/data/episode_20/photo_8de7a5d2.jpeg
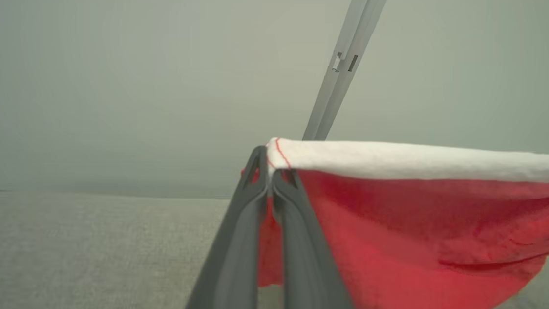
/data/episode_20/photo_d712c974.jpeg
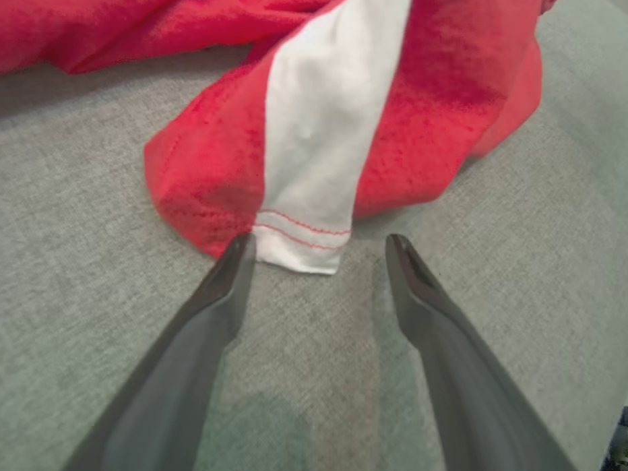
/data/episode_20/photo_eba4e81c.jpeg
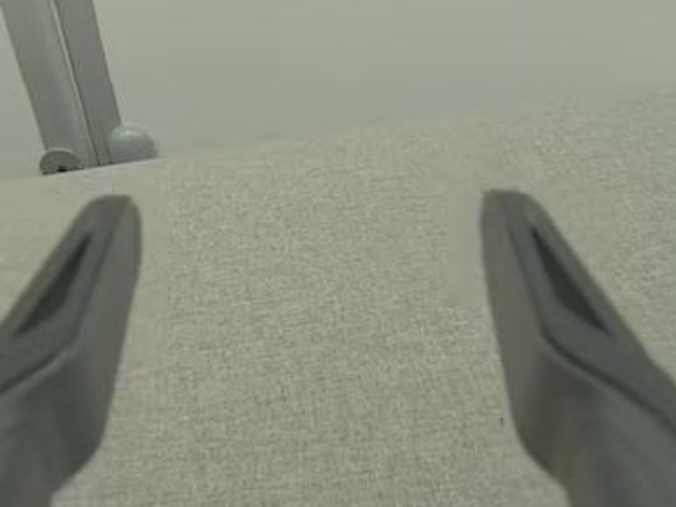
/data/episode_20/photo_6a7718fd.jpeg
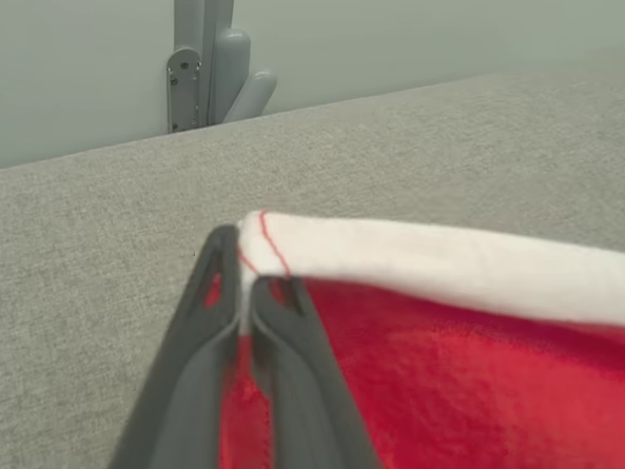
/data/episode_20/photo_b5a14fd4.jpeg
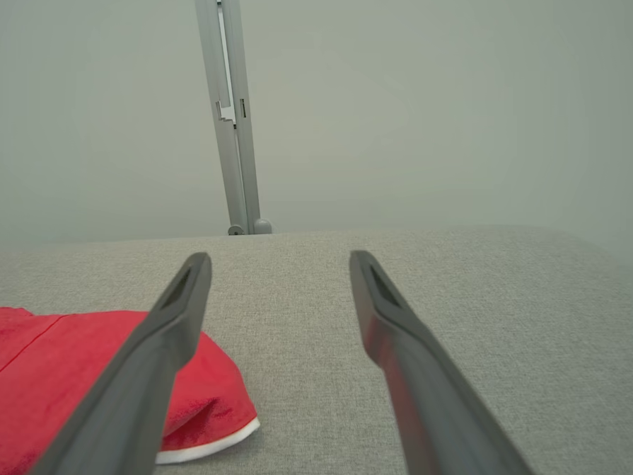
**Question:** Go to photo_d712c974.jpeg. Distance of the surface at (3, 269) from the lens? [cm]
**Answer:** 8.1

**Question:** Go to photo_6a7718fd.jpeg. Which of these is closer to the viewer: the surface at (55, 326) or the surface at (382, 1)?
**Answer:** surface at (55, 326)

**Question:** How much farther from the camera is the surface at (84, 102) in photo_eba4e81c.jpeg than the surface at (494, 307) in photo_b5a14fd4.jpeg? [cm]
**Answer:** 38.3

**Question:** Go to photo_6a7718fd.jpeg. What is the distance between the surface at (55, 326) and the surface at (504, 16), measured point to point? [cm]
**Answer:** 67.7

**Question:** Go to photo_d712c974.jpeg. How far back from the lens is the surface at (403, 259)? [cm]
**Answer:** 9.2

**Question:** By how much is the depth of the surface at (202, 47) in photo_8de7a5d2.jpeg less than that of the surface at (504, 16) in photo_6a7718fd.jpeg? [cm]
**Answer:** 28.0

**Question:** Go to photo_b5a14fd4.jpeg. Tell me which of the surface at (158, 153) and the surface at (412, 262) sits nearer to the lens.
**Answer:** surface at (412, 262)

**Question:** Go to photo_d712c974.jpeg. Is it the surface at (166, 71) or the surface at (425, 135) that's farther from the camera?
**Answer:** surface at (166, 71)

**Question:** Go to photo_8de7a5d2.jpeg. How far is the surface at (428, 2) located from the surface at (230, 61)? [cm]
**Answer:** 37.6

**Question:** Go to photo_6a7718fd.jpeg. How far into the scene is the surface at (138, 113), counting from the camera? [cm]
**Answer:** 50.5

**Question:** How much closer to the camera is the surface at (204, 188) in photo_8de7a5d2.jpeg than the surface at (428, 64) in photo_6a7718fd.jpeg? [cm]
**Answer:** 10.5

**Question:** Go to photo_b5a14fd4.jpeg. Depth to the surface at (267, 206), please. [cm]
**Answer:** 76.3

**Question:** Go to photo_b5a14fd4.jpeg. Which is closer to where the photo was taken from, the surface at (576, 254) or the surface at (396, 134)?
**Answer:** surface at (576, 254)

